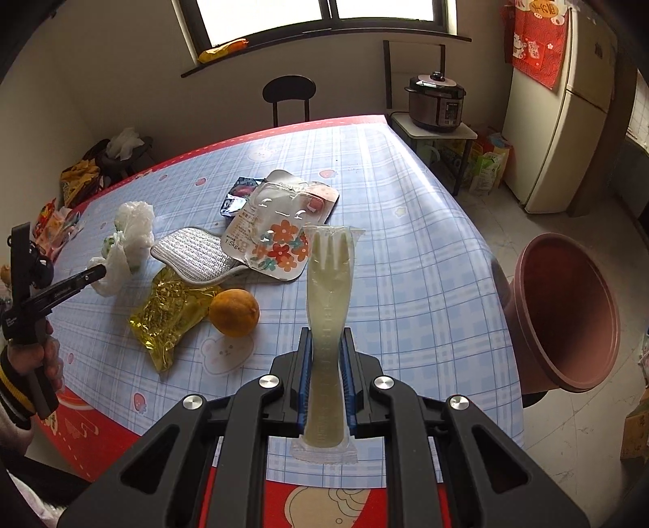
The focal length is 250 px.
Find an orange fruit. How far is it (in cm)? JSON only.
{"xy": [233, 308], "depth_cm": 22.3}
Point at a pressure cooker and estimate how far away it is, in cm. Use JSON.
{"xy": [436, 98], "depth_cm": 81.3}
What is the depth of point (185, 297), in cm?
27.2
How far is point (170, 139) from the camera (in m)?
1.132
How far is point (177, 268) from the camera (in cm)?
27.6
